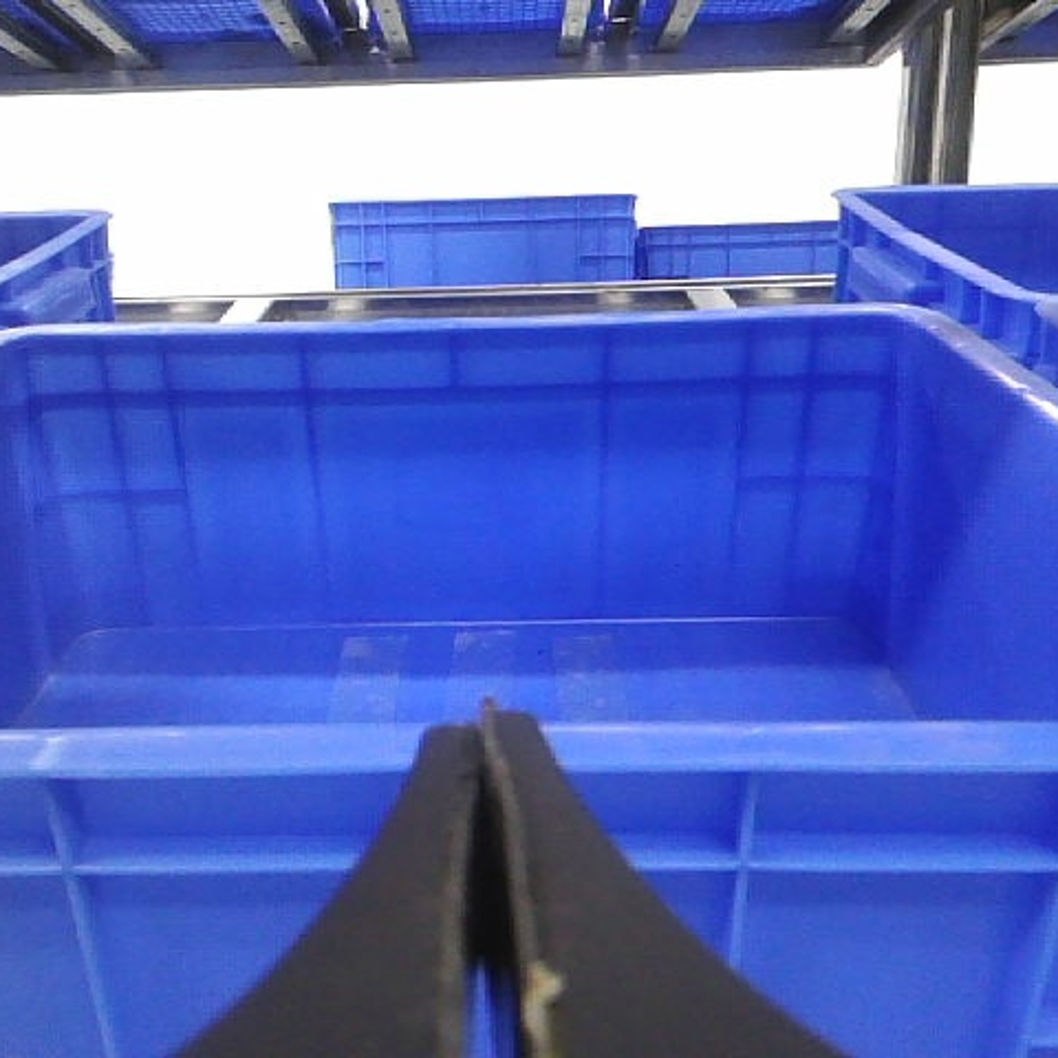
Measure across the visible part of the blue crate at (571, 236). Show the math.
Physical span ≈ 42.6 cm
Edge pixels: (337, 246), (636, 237)
Span in the image = √((636 − 337)² + (246 − 237)²) = 299 px
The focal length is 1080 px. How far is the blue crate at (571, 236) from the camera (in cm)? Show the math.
Distance from the camera = focal length × physical span ÷ span in the image = 1080 × 42.6 ÷ 299 = 153.9 cm
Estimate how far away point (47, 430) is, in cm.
51.6
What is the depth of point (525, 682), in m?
0.512
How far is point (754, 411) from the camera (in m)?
0.508
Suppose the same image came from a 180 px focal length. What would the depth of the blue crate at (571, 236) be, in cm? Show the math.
Distance from the camera = focal length × physical span ÷ span in the image = 180 × 42.6 ÷ 299 = 25.6 cm
